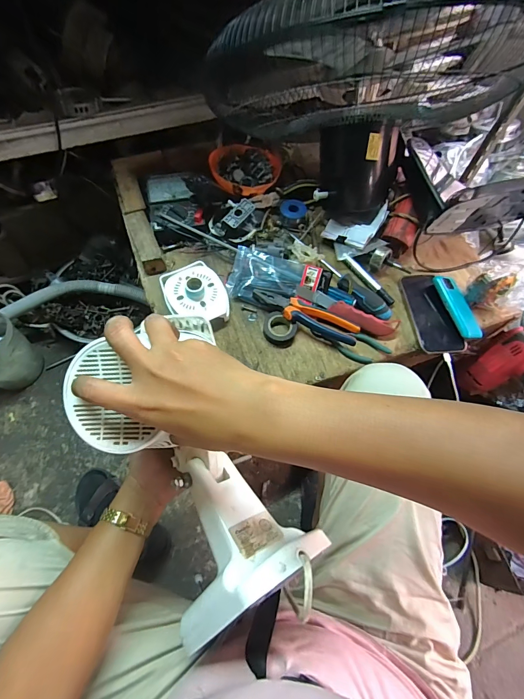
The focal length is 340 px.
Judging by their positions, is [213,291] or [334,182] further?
[334,182]

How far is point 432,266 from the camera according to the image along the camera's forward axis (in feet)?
2.273

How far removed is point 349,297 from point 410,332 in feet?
0.408

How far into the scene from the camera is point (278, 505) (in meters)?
0.792

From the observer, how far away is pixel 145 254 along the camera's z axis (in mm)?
621

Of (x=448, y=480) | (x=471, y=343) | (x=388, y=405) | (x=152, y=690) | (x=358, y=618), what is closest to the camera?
(x=448, y=480)

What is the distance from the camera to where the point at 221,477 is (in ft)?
1.199

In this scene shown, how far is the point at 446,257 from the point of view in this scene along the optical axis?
2.306 ft

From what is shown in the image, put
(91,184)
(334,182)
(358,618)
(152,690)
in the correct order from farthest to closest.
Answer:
1. (91,184)
2. (334,182)
3. (358,618)
4. (152,690)

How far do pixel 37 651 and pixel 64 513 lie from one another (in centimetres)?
52.5

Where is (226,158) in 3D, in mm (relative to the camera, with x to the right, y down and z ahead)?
(-77, -409, 732)

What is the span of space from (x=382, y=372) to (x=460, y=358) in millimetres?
420

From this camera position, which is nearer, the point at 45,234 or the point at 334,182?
the point at 334,182

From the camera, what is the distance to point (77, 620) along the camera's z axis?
1.015 feet

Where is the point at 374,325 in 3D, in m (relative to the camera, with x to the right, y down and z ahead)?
(0.192, -0.041, 0.594)

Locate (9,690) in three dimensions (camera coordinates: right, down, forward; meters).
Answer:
(-0.200, 0.270, 0.267)

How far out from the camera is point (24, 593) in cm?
33.4

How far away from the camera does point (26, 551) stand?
36.1cm

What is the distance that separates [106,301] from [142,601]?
0.666m

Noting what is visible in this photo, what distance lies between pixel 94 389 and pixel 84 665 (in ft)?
0.850

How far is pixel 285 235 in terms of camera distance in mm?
694

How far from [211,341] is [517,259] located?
0.729 meters
